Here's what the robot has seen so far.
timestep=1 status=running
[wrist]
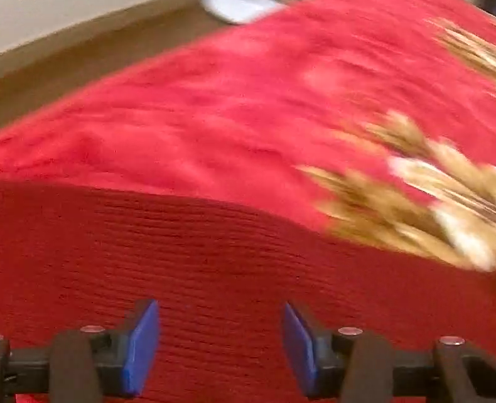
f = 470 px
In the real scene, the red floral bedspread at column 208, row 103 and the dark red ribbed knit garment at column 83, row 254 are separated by 20.6 centimetres, point to point.
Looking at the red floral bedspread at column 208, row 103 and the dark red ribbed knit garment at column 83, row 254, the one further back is the red floral bedspread.
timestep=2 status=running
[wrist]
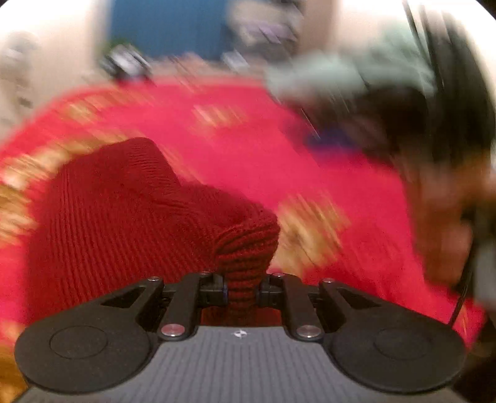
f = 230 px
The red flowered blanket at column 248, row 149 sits 56.2 centimetres from the camera.
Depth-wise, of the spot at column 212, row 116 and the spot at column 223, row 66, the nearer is the spot at column 212, row 116.
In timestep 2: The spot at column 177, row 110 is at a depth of 75.7 centimetres.
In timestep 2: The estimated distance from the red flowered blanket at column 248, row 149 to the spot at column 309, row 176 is 16.6 centimetres.
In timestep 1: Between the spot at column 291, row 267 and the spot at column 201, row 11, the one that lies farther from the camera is the spot at column 201, row 11.
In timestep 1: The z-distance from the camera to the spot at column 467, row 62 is 75.9 centimetres.
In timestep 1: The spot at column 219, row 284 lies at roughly 26.5 centimetres from the camera.
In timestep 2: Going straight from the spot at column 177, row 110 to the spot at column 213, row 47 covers 227.9 centimetres.
